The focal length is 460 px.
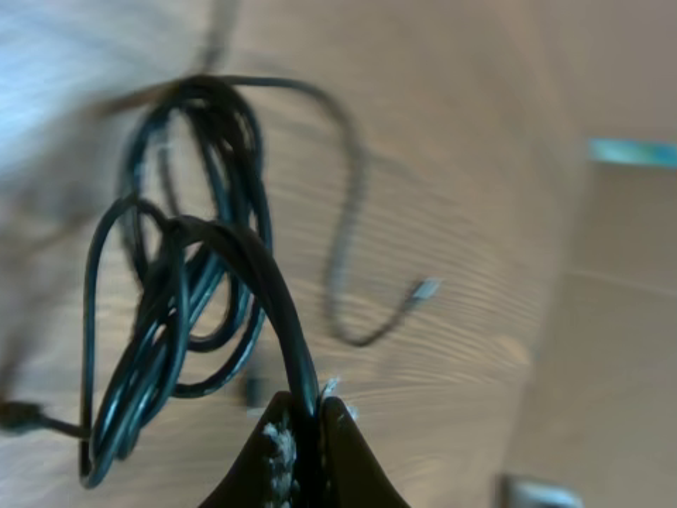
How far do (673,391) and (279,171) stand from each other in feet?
2.50

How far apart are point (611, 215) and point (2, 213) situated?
0.91 metres

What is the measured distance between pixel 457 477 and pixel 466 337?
9.55 inches

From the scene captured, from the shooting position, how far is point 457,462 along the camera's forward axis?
66.4cm

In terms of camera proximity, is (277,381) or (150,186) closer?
(150,186)

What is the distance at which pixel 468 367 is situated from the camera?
0.61m

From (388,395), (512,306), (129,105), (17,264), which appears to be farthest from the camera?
(512,306)

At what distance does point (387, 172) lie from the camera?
38.3cm

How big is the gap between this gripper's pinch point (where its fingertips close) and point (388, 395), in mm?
390

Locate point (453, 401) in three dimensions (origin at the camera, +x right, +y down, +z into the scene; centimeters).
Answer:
(14.8, 19.1, 60.0)

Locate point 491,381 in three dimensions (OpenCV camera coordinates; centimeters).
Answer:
(22.8, 19.1, 69.6)

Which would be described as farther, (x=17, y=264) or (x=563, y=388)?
(x=563, y=388)

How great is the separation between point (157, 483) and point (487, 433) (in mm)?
602

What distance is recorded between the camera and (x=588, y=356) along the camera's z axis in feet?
2.66

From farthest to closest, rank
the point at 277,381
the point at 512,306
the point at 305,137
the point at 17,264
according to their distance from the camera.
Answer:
the point at 512,306 > the point at 277,381 > the point at 305,137 > the point at 17,264

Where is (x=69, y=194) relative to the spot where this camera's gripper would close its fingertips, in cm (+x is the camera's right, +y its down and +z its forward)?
(-11.5, -6.1, 10.5)

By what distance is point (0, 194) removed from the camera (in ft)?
0.59

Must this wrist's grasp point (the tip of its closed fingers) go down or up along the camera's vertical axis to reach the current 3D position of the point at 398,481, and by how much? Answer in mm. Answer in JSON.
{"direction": "down", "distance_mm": 227}

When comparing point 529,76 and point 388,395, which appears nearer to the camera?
point 388,395

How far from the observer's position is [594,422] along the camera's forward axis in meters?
0.79

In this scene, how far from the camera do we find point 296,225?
0.32 meters

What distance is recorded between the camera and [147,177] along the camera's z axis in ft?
0.74

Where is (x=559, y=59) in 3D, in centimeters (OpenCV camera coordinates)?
(29.2, -25.8, 62.0)

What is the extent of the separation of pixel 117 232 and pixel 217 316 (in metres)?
0.08

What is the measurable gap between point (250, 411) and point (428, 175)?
0.26 metres

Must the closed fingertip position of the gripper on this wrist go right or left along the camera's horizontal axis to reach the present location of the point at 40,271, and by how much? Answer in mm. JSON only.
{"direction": "left", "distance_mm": 128}

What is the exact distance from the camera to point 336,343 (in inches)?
14.91
